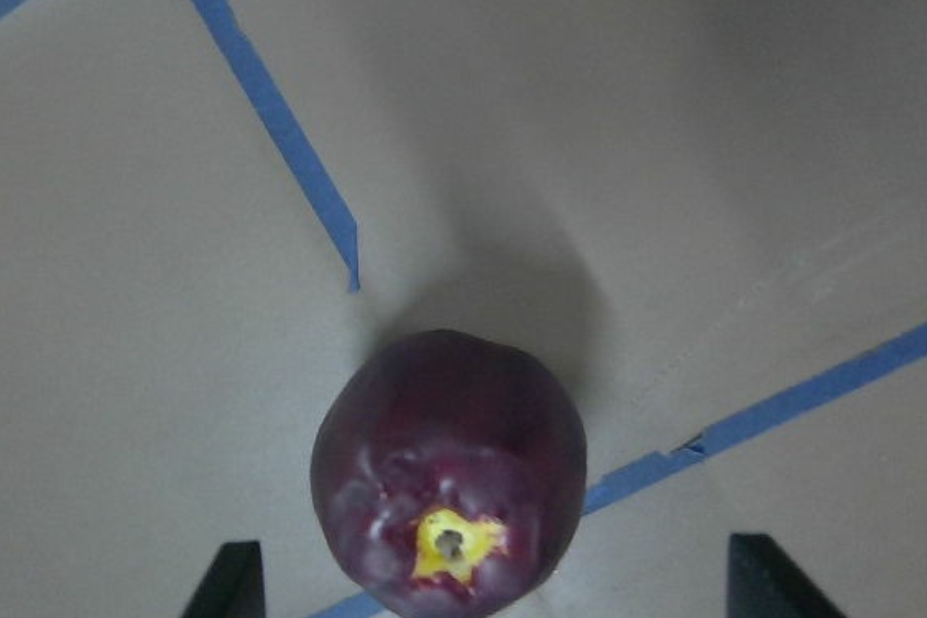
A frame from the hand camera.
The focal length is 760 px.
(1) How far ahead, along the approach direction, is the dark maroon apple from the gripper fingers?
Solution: Approximately 0.021 m
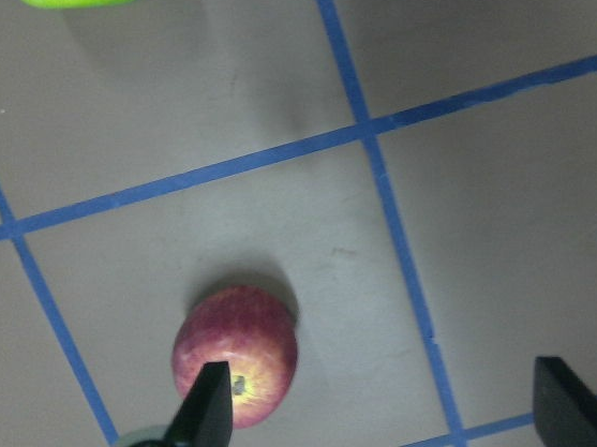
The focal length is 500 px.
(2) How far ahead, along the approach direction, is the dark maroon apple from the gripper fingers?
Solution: Approximately 0.115 m
